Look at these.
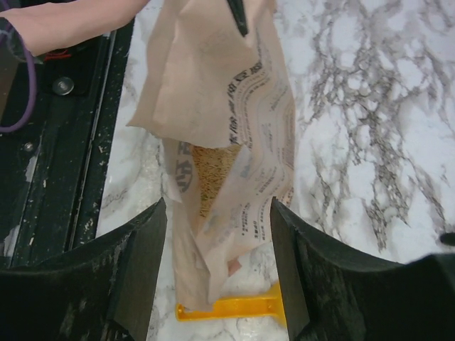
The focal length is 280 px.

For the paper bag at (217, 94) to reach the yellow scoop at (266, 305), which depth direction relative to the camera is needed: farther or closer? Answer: Farther
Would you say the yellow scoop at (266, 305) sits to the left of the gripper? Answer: No
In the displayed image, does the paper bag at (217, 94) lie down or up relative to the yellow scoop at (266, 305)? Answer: Up
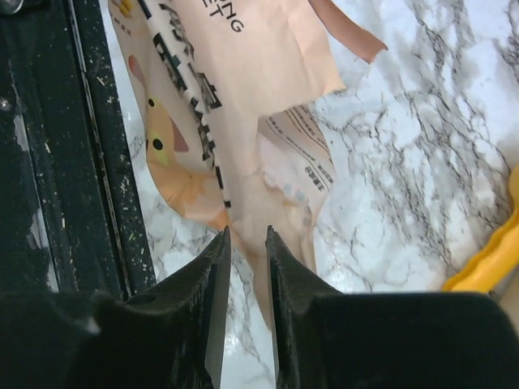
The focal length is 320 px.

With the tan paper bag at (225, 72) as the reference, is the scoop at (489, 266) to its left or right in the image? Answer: Right
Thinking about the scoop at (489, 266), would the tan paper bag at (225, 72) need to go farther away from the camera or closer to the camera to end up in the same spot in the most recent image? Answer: Farther
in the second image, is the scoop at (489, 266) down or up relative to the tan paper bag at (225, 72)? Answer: Down
